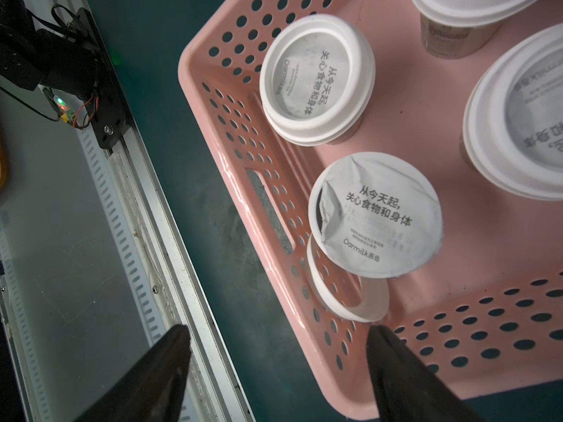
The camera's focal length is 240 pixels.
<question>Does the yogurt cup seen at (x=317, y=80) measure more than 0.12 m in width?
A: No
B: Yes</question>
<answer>A</answer>
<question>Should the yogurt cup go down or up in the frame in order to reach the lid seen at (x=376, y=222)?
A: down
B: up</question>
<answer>A</answer>
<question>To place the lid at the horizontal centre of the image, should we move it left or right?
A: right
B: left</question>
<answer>B</answer>
